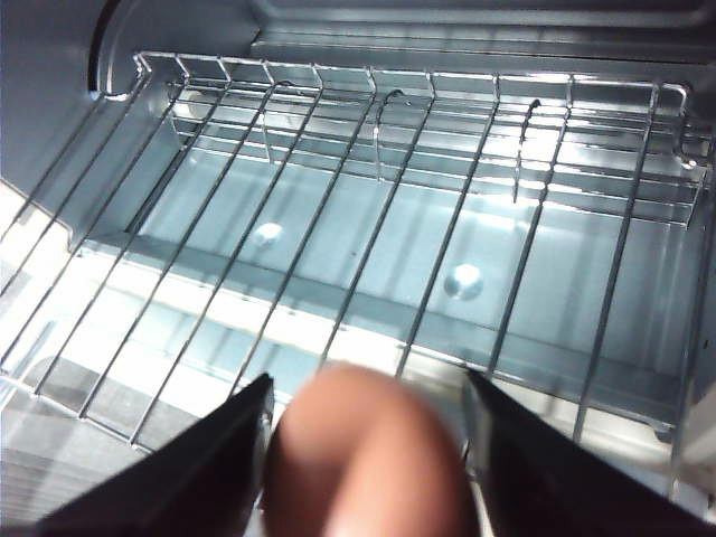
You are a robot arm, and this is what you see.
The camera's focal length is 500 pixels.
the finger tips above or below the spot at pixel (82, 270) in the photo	below
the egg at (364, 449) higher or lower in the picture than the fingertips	lower
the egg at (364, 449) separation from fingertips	37 millimetres
